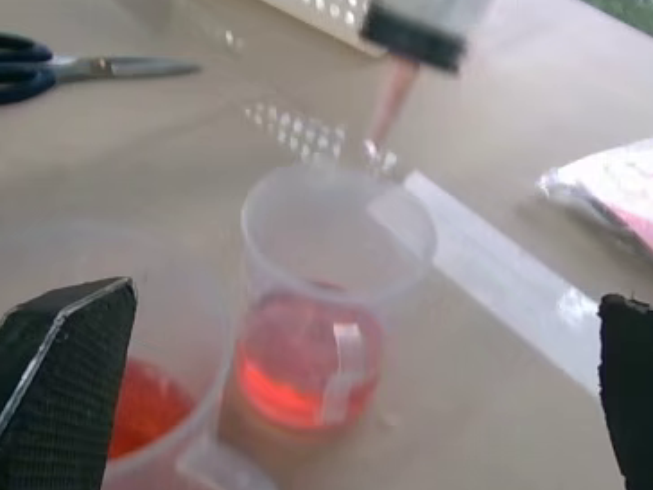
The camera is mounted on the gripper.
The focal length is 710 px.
### Taking depth into account, what's the distance between the spot at (429, 318) and the spot at (201, 58)? No need to be exact.
around 259mm

### closest to cam between the spot at (56, 149) and the spot at (359, 471)?
the spot at (359, 471)

### Checking: how far is the spot at (429, 318) from my camera right now? No need to be exact.
around 347mm

### Estimate the distance between the camera and the spot at (201, 58). No need to be exact.
around 493mm

